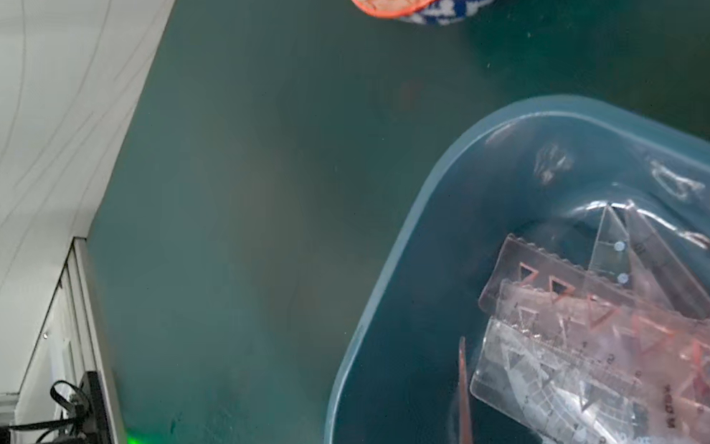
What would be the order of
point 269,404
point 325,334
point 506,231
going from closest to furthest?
point 506,231, point 325,334, point 269,404

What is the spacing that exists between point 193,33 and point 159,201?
0.168 meters

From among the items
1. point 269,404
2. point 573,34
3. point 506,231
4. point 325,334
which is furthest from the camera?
point 269,404

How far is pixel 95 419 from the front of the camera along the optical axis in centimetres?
54.0

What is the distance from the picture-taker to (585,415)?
16.1 centimetres

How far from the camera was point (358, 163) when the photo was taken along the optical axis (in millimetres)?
311

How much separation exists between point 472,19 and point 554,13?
0.168ft

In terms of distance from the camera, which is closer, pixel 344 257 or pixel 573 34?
pixel 573 34

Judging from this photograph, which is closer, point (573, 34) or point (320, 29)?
point (573, 34)

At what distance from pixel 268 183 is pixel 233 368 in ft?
0.431

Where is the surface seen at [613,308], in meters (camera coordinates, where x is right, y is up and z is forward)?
(0.092, -0.029, 0.157)

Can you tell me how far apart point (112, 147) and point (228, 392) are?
0.412 meters

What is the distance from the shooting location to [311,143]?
353mm

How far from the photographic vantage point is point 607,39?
0.197 metres

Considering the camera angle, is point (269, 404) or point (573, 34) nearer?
point (573, 34)

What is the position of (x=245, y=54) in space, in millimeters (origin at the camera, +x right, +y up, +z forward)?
(-91, 136, 458)

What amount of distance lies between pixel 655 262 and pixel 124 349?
52.5 cm

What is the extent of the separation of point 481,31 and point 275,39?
216mm

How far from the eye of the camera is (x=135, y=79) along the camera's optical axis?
24.90 inches

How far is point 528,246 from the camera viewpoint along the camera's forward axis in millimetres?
186

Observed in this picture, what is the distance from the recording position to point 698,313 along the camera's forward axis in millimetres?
141

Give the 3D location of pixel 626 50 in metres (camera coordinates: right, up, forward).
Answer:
(0.114, 0.067, 0.189)

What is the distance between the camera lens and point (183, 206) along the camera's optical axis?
0.495 metres
